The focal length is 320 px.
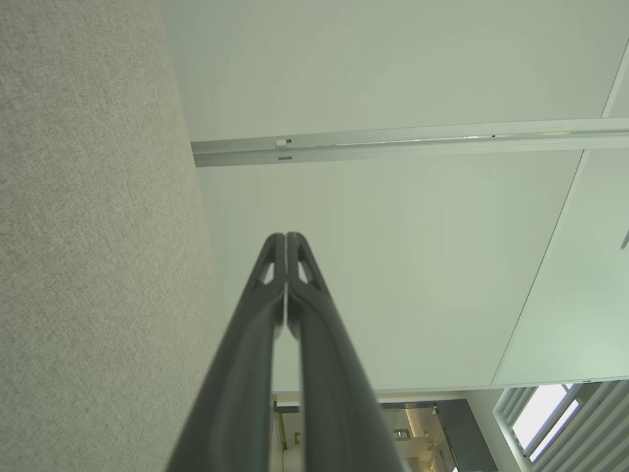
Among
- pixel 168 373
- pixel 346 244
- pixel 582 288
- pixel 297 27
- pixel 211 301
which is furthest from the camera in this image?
pixel 582 288

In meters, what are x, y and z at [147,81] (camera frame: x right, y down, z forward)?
(-0.160, -0.150, 0.287)

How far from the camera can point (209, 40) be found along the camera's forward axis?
622mm

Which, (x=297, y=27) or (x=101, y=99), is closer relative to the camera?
(x=101, y=99)

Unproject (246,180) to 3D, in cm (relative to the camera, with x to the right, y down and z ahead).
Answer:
(-17.5, -14.6, 81.7)

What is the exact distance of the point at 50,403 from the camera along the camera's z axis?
16.7 centimetres

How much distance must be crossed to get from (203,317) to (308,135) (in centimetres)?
49.8

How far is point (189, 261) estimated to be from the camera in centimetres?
37.9

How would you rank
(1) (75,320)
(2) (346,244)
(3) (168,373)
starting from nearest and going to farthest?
(1) (75,320), (3) (168,373), (2) (346,244)

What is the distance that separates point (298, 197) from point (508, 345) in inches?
37.12

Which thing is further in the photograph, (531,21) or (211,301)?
(531,21)

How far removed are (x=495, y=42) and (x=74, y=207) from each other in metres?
0.80

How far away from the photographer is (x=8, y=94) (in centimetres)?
13.7

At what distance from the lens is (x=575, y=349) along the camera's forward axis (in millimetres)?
1243

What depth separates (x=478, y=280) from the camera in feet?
3.40

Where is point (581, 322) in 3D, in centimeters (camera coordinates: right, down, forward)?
(90.1, 29.3, 116.7)

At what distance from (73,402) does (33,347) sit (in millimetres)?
53

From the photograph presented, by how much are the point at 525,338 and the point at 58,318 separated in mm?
1390

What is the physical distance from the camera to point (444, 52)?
2.208 feet

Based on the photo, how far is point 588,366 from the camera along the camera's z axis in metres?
1.31

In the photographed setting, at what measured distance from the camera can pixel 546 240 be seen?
967 mm

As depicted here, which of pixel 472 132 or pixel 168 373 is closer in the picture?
pixel 168 373

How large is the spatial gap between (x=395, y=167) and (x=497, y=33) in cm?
33.1
